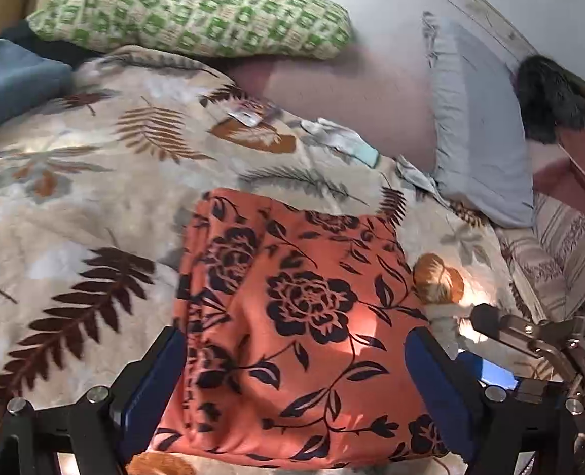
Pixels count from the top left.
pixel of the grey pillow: [477, 126]
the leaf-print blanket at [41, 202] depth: 236 mm
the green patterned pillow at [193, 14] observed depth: 451 mm
